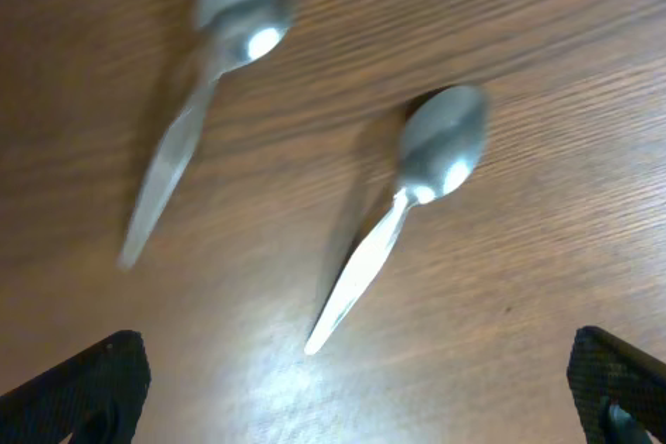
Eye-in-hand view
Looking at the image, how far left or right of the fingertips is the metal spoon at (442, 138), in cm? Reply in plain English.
The sideways correction needed to align the end effector with the metal spoon at (442, 138) is 2.9 centimetres right.
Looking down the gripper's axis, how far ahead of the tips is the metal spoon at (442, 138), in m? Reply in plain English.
The axial distance from the jaws to the metal spoon at (442, 138) is 0.081 metres.
